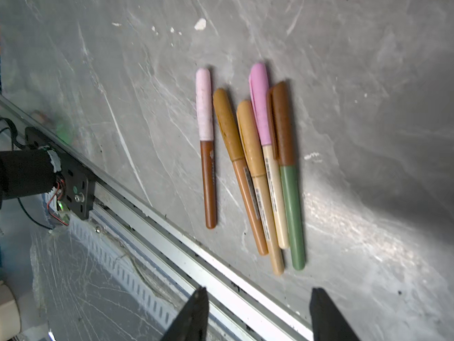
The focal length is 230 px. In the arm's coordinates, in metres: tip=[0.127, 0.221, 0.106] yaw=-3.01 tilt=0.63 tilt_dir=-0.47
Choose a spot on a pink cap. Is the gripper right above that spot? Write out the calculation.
Pink cap: at (259, 86)
Spot straight below the gripper: (319, 223)
Gap right in the image ~ -0.045 m
Gap up in the image ~ 0.098 m
Image right, in the arm's axes = (cos(yaw), sin(yaw)) = (cos(-3.01), sin(-3.01)) = (-0.991, -0.131)
Image up, in the arm's axes = (-sin(yaw), cos(yaw)) = (0.131, -0.991)
Move = gap right * image right + gap up * image up = -0.045 * (-0.991, -0.131) + 0.098 * (0.131, -0.991) = (0.057, -0.091) m
Goal = tip + move = (0.127, 0.221) + (0.057, -0.091) = (0.184, 0.130) m
Length of the move = sqrt(0.057**2 + (-0.091)**2) = 0.107 m
Lined up (within 0.02 m)? 0.107 >= 0.02, so no
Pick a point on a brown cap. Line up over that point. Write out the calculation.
Brown cap: at (279, 120)
Spot straight below the gripper: (319, 223)
Gap right in the image ~ -0.027 m
Gap up in the image ~ 0.073 m
Image right, in the arm's axes = (cos(yaw), sin(yaw)) = (cos(-3.01), sin(-3.01)) = (-0.991, -0.131)
Image up, in the arm's axes = (-sin(yaw), cos(yaw)) = (0.131, -0.991)
Move = gap right * image right + gap up * image up = -0.027 * (-0.991, -0.131) + 0.073 * (0.131, -0.991) = (0.036, -0.069) m
Goal = tip + move = (0.127, 0.221) + (0.036, -0.069) = (0.163, 0.152) m
Length of the move = sqrt(0.036**2 + (-0.069)**2) = 0.078 m
Lined up before the move (within 0.02 m)? 0.078 >= 0.02, so no
